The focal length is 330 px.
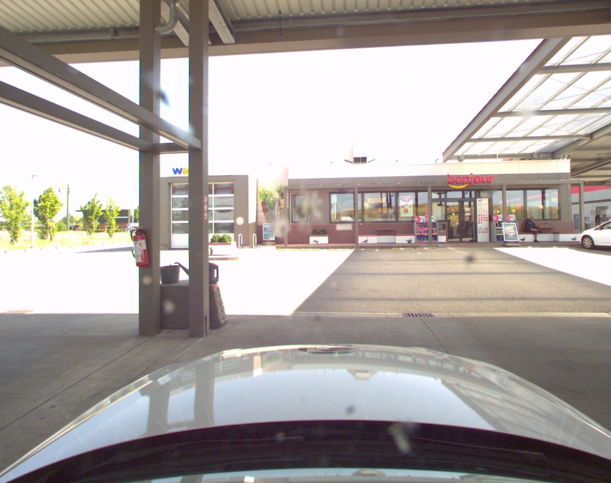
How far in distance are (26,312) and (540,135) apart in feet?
61.5

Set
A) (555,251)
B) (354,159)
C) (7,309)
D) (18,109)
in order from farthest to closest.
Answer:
(354,159), (555,251), (7,309), (18,109)

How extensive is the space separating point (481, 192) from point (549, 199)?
944 centimetres

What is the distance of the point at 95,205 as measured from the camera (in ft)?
137

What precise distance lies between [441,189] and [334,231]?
6296 mm

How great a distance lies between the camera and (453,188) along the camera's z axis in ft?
58.3

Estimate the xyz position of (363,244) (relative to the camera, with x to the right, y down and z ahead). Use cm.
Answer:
(309, 12, 1746)

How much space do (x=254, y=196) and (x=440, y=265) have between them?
11.3m

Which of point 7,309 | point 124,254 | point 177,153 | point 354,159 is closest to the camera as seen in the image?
point 177,153

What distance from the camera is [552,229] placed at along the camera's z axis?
675 inches

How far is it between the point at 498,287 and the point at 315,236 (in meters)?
11.8

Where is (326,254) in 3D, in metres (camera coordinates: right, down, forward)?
(0.93, 0.53, 14.47)

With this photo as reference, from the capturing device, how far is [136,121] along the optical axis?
3.23 metres

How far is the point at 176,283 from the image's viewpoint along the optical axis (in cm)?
500

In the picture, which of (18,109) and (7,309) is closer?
(18,109)

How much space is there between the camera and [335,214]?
61.3 feet

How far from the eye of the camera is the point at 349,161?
2158 centimetres

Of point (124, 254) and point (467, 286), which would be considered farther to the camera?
point (124, 254)

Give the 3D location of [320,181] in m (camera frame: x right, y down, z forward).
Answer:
(0.89, -3.38, 18.66)

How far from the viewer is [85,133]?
3550mm

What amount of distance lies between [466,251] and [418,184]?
4252 mm

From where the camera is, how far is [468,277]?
8.35m

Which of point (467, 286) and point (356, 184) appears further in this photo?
point (356, 184)
